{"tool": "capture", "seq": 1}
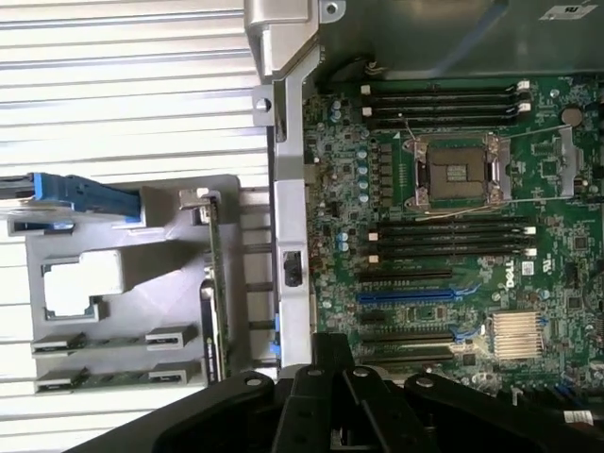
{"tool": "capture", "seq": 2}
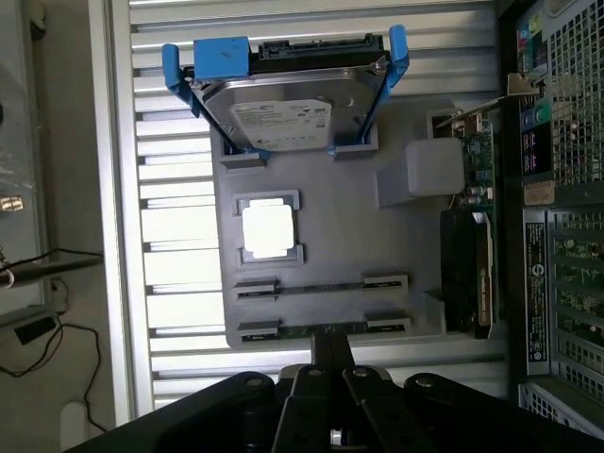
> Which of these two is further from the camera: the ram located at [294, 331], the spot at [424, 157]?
The ram located at [294, 331].
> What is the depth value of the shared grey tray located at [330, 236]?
Approx. 0.327 m.
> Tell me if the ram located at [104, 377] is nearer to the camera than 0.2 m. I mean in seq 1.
No.
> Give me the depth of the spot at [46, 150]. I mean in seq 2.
Approx. 1.205 m.
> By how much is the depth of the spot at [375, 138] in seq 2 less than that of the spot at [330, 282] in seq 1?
0.072 m.
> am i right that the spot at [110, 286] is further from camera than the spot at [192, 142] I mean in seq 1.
No.
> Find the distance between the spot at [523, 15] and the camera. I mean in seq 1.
Approx. 0.251 m.
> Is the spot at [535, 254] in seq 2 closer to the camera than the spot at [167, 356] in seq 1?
Yes.
